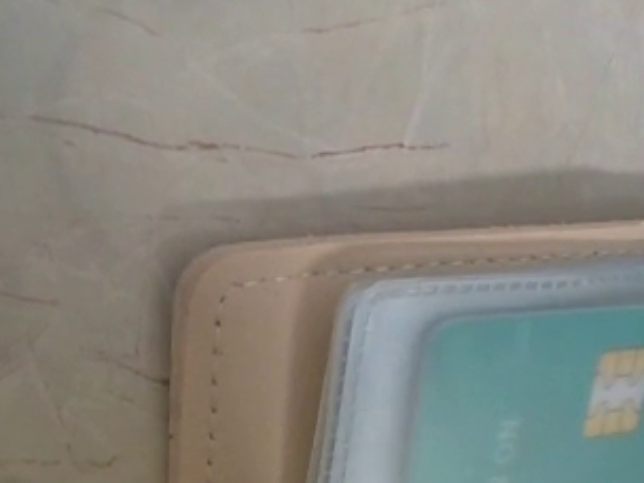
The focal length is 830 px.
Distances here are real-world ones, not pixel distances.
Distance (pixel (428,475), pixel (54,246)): 5 cm
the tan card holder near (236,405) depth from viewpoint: 8 cm
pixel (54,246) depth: 7 cm
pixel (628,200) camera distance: 11 cm
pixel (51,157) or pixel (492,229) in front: pixel (51,157)
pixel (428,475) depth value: 9 cm
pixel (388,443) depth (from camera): 9 cm
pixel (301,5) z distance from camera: 8 cm
